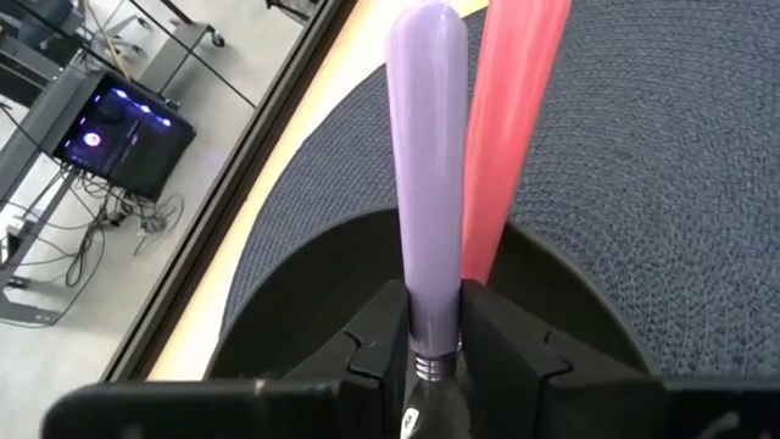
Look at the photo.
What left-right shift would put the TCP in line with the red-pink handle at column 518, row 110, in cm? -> From here, 1.9 cm right.
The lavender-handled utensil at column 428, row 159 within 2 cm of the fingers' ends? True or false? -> False.
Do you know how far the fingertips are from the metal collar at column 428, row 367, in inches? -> About 0.8 in.
